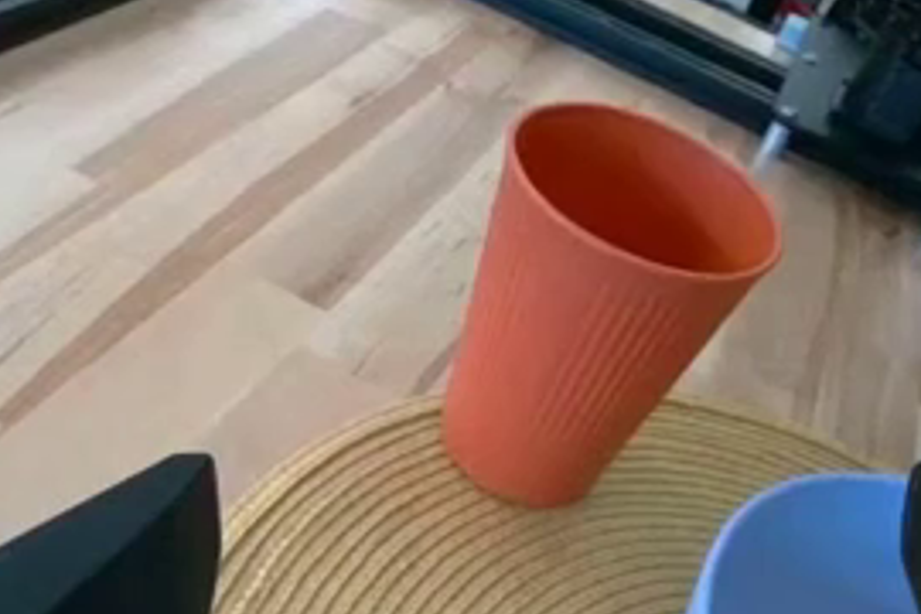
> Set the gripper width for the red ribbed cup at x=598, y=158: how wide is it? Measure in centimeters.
Probably around 7.0 cm.
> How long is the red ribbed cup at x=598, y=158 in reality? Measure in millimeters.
Maybe 125 mm.
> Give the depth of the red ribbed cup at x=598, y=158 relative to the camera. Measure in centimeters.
35.0 cm or so.
